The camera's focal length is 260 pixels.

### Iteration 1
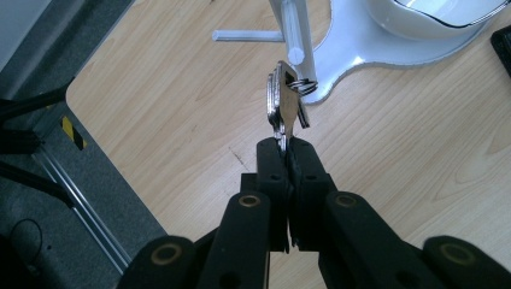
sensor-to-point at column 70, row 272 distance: 1.19 m.

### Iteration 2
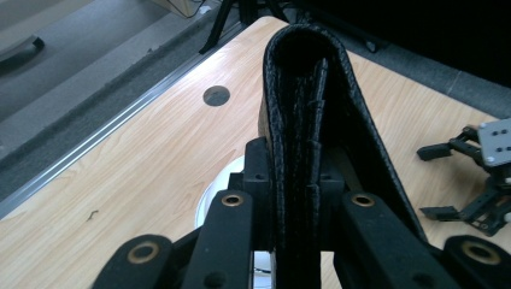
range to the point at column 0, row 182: 1.08 m.
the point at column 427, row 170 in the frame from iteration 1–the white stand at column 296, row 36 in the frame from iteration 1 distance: 0.26 m.

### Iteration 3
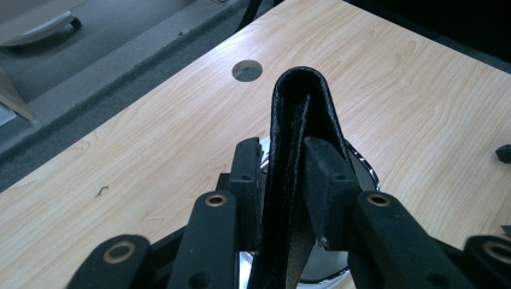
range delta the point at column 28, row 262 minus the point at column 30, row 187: -0.05 m.
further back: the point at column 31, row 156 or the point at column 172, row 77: The point at column 31, row 156.

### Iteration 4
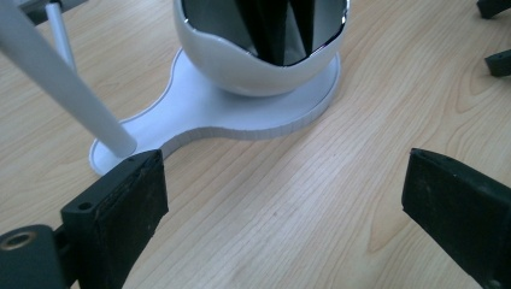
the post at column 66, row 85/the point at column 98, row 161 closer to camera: The post at column 66, row 85.
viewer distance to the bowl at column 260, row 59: 0.17 m.
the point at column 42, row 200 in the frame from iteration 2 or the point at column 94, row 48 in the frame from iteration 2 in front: The point at column 42, row 200 in the frame from iteration 2.
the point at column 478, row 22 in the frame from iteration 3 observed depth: 1.07 m.
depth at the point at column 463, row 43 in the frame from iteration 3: 1.16 m.
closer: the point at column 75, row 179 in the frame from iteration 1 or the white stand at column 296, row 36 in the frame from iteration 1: The white stand at column 296, row 36 in the frame from iteration 1.
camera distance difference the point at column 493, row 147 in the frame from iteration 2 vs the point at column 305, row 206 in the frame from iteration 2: 0.20 m.
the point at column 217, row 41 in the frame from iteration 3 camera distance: 1.37 m.
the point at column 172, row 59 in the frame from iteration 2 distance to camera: 1.42 m.
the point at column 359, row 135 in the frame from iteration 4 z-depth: 0.23 m.
